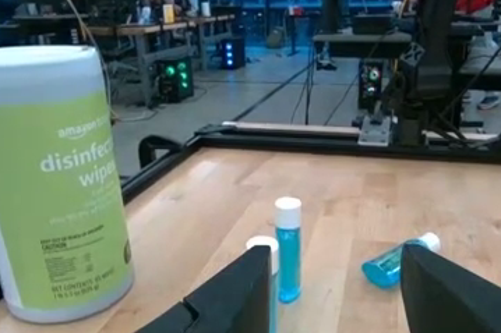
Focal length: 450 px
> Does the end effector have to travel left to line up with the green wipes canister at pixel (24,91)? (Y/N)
Y
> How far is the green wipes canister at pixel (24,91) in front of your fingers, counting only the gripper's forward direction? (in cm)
21.6 cm
